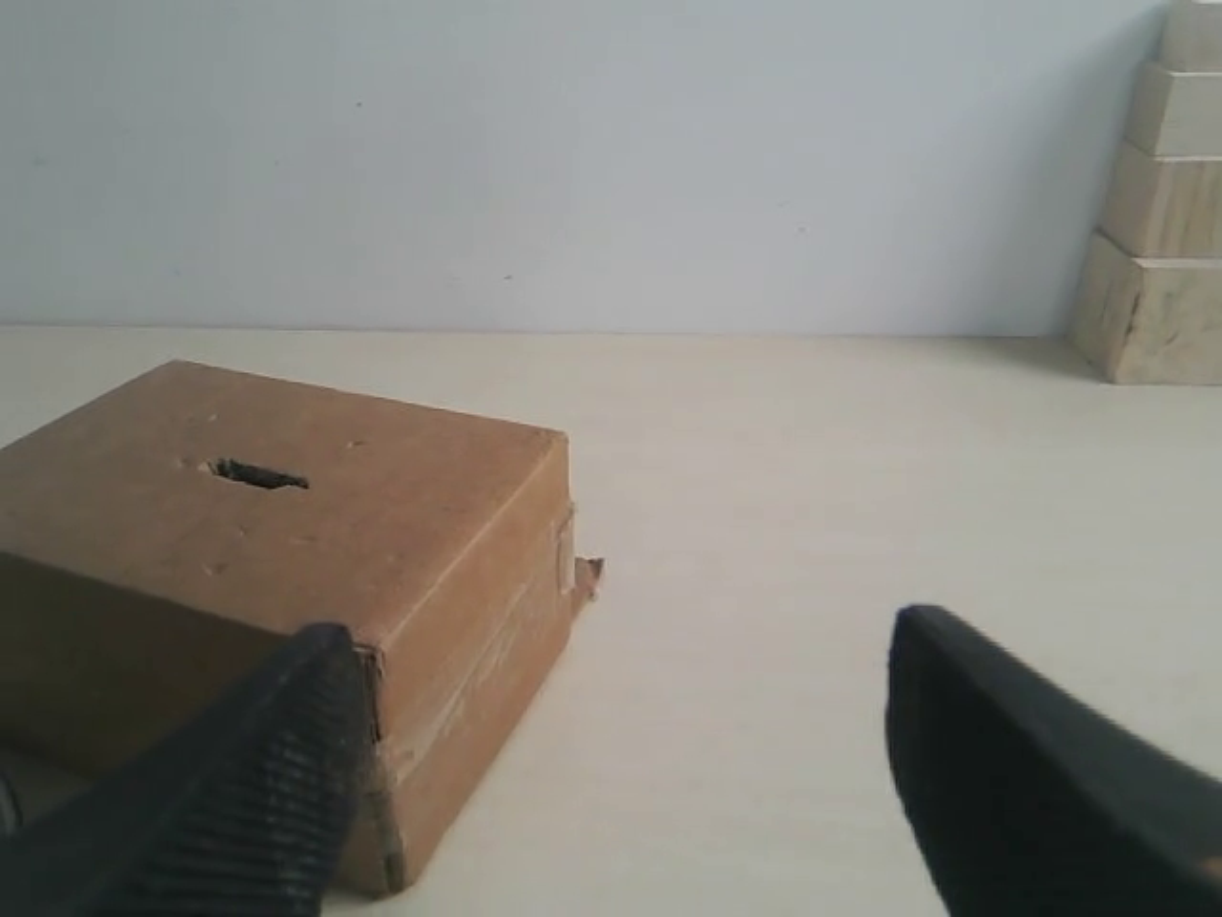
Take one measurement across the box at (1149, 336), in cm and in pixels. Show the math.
True size ≈ 8.1 cm
Endpoints: (1140, 383), (1166, 260)
Size in pixels = √((1166 - 1140)² + (383 - 260)²) = 126 px
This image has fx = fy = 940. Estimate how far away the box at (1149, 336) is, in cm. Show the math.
Distance = focal length · true size / size in pixels = 940 · 8.1 / 126 = 60.4 cm
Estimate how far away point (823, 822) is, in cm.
33.1
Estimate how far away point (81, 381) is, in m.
0.639
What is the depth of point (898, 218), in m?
0.644
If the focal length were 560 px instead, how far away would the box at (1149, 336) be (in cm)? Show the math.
Distance = focal length · true size / size in pixels = 560 · 8.1 / 126 = 36.0 cm
